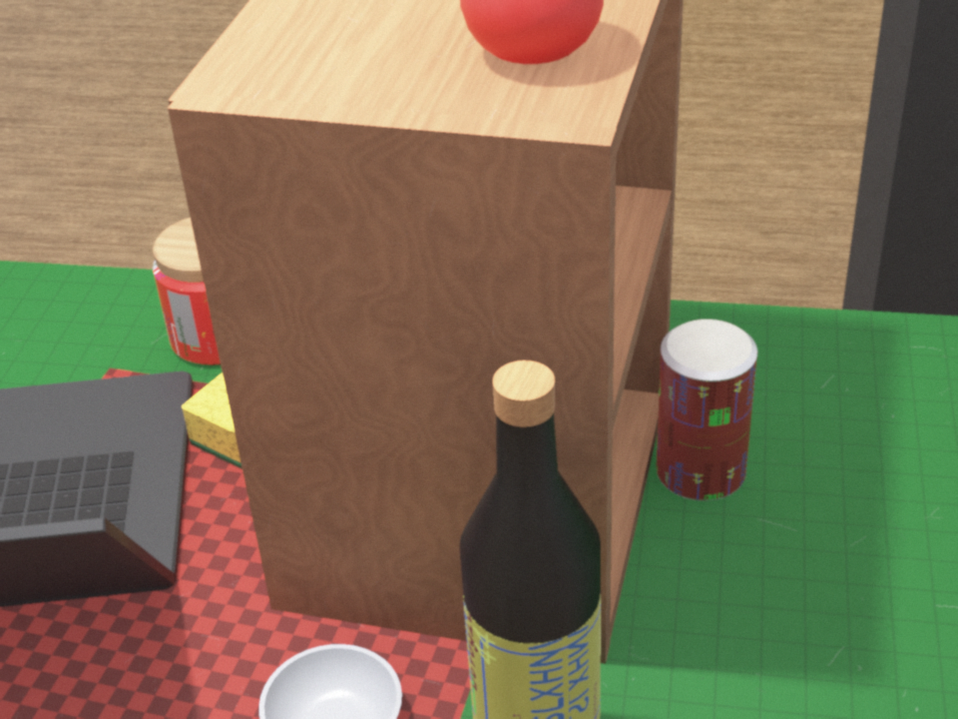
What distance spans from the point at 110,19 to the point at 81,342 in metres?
2.848

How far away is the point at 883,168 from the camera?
204.0 cm

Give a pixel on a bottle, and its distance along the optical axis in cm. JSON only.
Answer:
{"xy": [531, 569], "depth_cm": 75.0}

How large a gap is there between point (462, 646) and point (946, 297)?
1.277m

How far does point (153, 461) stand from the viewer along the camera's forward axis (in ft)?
3.634

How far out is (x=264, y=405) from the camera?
87.9 centimetres

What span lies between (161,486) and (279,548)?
0.547 feet

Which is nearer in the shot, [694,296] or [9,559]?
[9,559]

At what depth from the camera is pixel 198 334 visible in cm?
118.7

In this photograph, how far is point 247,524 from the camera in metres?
1.068

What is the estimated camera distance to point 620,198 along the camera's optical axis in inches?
39.78

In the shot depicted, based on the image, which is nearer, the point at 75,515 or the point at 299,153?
the point at 299,153

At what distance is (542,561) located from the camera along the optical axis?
0.750 m

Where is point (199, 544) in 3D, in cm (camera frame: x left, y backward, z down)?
(20.2, -105.4, 13.3)

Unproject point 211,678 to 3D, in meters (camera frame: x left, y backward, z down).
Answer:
(0.176, -0.959, 0.209)

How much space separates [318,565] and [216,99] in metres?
0.337

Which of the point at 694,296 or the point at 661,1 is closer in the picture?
the point at 661,1

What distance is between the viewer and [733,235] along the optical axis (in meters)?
2.965
